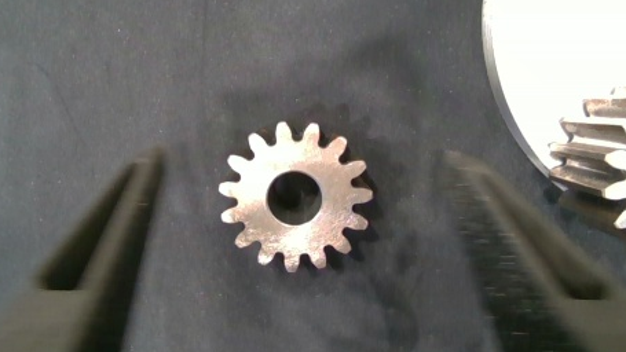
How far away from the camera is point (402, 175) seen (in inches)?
5.81

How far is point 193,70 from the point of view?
139mm

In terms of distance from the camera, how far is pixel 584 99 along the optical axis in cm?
13.8

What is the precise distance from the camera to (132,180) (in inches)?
4.05

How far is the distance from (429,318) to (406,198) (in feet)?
0.141

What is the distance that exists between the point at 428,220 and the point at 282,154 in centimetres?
5.7

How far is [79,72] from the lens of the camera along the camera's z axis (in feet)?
0.451

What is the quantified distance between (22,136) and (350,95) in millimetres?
110

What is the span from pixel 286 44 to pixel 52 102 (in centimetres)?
7.9

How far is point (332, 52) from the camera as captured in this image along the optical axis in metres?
0.140

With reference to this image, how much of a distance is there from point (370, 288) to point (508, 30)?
0.090m

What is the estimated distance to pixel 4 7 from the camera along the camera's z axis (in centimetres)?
13.3

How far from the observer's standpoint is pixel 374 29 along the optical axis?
13.9 cm

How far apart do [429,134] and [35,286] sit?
11.7 cm

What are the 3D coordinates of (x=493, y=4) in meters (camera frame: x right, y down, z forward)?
(0.051, -0.049, 0.134)

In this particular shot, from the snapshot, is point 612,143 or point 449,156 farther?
point 449,156

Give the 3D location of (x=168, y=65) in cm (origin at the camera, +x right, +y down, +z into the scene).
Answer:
(-4.6, -3.5, 13.8)

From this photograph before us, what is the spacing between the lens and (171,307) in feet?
0.502

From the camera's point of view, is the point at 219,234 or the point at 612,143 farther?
the point at 219,234

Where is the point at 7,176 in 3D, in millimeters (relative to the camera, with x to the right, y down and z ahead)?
(-105, 0, 142)

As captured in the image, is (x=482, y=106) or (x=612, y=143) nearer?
(x=612, y=143)
